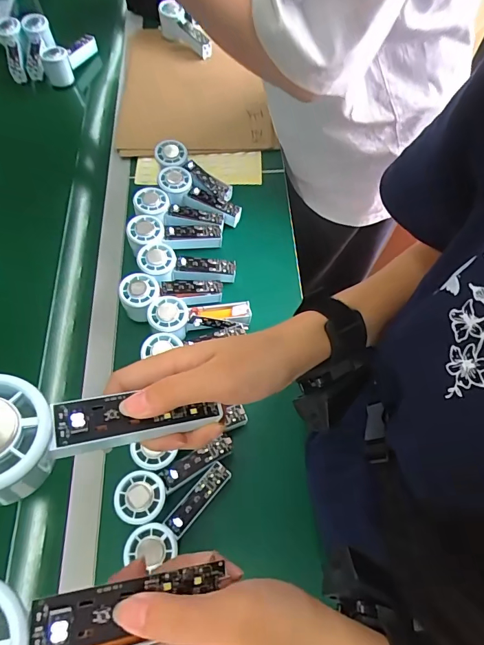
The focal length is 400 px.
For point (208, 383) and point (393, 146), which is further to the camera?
point (393, 146)

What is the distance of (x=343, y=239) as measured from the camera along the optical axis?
0.763 m

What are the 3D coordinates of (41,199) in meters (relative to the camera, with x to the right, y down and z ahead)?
(-0.533, -0.329, 1.069)

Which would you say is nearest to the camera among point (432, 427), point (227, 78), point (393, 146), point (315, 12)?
point (432, 427)

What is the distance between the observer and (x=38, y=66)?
2.674ft

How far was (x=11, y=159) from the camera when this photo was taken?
950 millimetres

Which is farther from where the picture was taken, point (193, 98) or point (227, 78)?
point (193, 98)

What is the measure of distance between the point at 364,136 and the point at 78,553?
2.126 ft

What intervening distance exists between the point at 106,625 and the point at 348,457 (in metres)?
0.228

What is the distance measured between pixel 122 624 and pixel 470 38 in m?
0.715

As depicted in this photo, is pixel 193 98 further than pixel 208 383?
Yes

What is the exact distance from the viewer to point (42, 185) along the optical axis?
3.413 ft

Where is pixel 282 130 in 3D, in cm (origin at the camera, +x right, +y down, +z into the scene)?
(6.0, -28.8, 60.1)

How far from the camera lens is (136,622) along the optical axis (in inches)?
7.01

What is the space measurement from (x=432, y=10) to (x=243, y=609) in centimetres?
62.7

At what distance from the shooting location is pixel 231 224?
68.5 centimetres

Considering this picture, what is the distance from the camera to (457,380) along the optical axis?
200 millimetres

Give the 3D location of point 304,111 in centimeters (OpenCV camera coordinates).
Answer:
(8.8, -29.5, 56.2)

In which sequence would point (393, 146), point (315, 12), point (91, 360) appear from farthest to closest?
point (91, 360)
point (393, 146)
point (315, 12)

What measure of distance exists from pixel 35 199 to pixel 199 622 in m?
1.130

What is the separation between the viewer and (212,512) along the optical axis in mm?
512

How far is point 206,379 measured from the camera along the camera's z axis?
224 mm

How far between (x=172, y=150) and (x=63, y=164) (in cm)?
48.0
